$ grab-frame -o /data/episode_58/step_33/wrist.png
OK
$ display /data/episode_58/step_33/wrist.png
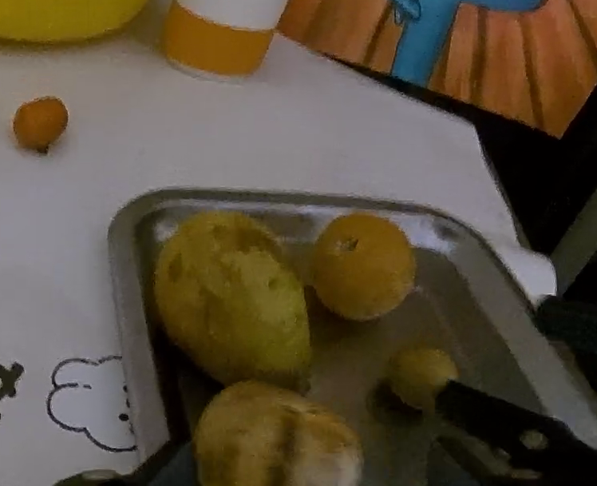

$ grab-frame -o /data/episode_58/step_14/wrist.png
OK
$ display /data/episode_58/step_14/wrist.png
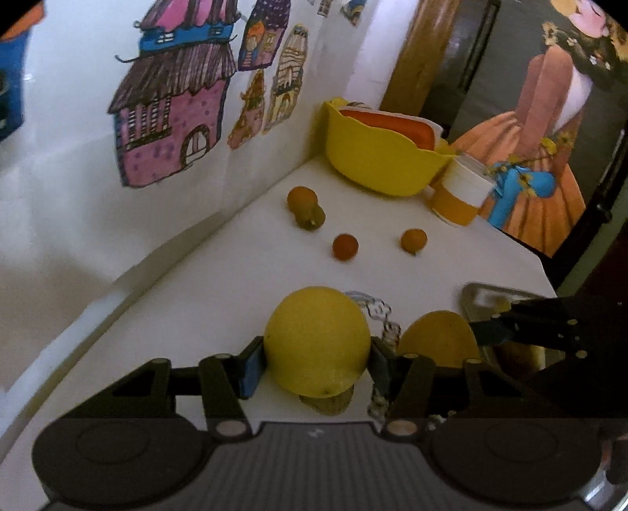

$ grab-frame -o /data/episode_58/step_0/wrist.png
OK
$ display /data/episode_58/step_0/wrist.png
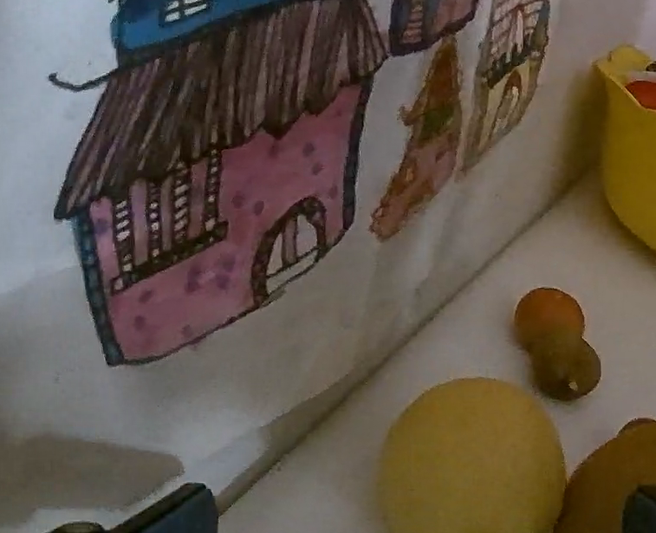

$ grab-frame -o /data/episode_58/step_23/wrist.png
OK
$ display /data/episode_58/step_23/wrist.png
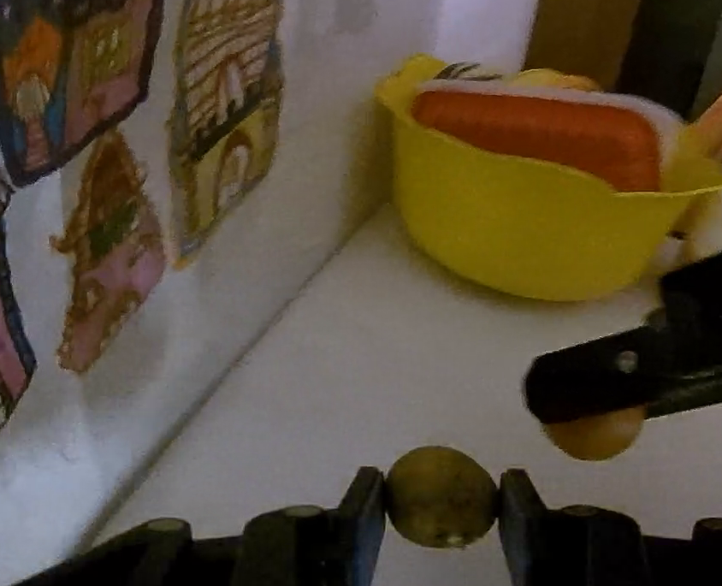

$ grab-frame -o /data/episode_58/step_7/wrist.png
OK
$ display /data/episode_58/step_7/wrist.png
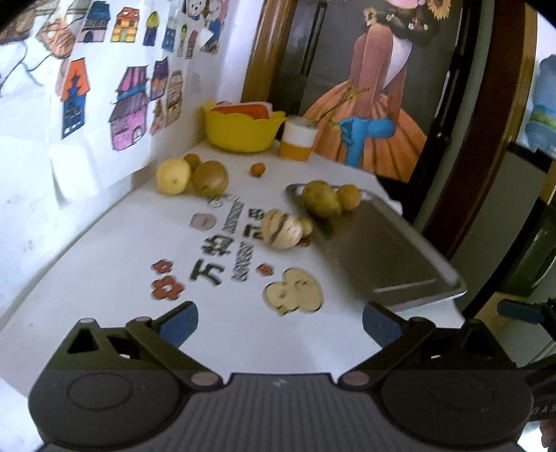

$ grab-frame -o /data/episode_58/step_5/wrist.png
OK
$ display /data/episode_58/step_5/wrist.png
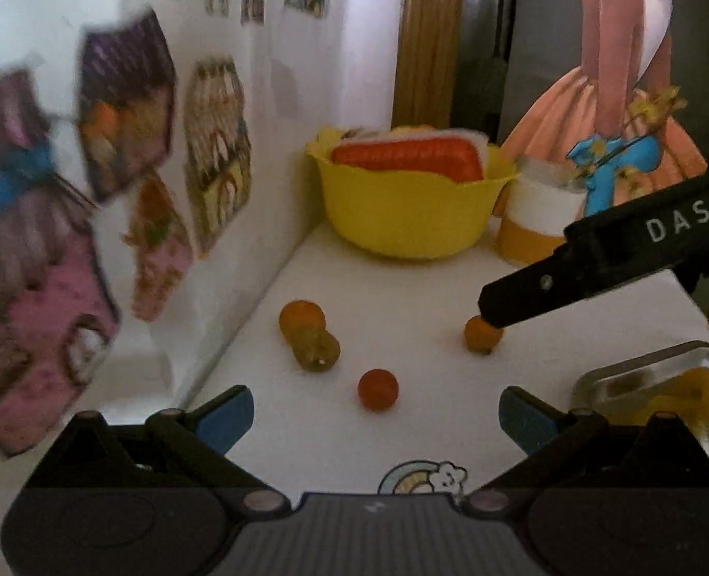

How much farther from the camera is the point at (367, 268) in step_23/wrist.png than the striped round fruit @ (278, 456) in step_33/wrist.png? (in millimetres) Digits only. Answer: 222
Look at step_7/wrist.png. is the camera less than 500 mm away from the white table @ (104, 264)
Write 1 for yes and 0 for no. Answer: 1
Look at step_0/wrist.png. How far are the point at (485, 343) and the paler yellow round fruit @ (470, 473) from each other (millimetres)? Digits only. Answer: 123
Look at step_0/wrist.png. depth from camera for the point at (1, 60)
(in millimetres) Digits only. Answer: 79
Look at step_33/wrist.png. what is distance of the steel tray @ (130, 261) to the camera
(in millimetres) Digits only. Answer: 233
